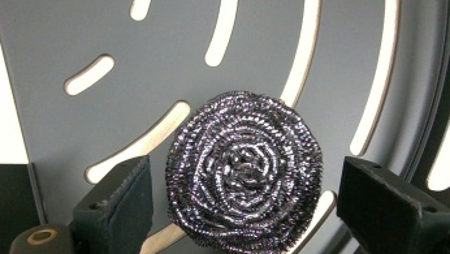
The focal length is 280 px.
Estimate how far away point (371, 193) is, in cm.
8.1
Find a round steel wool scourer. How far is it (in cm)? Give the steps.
Location: (245, 166)
Edges: (225, 251), (263, 95)
Size in the image = sqrt((263 - 225)^2 + (251 - 95)^2) = 161 px
True size ≈ 5.4 cm
Distance = focal length * true size / size in the image = 280 * 5.4 / 161 = 9.4 cm
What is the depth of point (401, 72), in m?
0.139
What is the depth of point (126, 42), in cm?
13.2
